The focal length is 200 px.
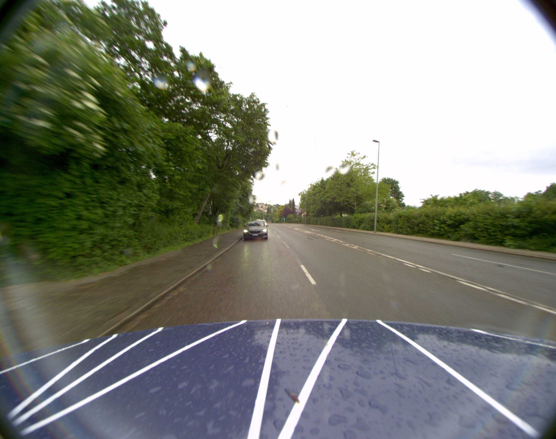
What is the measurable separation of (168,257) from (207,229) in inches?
253

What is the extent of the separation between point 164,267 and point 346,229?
2795cm

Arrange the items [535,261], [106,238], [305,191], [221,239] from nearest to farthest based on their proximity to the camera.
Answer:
[106,238], [535,261], [221,239], [305,191]

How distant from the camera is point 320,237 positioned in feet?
54.4

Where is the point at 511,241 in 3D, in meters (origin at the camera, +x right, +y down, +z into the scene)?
(12.77, 1.06, 10.72)

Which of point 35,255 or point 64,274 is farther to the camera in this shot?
point 64,274

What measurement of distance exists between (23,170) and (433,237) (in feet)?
71.0

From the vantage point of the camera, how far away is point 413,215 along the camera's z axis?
18369 millimetres

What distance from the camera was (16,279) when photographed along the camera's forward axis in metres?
4.17

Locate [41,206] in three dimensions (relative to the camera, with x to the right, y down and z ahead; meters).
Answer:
(-4.61, -0.30, 3.79)

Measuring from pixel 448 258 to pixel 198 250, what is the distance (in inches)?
439

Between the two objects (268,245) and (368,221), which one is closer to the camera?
(268,245)

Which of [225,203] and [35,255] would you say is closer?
[35,255]

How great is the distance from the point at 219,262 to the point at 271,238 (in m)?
8.86

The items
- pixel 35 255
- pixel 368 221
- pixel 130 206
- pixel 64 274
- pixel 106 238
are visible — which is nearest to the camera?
pixel 35 255

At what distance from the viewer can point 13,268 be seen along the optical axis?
12.9ft

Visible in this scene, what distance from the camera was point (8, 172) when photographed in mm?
3852

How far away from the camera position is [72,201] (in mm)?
4124

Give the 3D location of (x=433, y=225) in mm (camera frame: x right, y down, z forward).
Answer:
(12424, 275, 15738)

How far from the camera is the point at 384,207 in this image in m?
29.2

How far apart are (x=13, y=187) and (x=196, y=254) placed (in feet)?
18.6

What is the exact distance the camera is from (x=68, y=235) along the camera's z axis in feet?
13.8

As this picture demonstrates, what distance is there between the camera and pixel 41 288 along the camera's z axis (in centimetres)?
410
